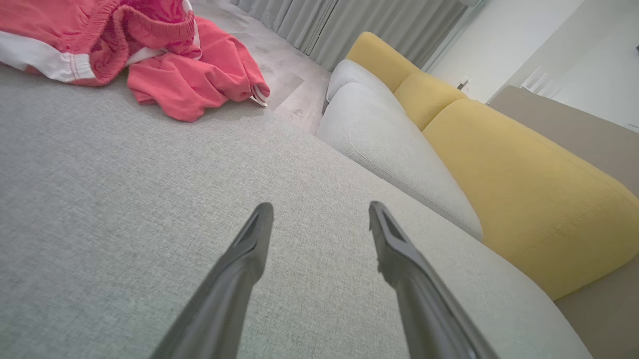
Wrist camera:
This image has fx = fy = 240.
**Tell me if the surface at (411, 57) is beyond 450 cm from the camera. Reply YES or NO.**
NO

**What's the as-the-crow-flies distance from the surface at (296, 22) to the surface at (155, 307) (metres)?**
Somewhere around 3.830 m.

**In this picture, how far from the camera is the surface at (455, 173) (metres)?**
1.119 m or so.

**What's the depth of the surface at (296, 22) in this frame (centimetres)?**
About 318.4 cm.

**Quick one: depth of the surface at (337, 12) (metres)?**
It's roughly 3.107 m from the lens.

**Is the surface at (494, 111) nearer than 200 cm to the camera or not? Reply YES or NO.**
YES

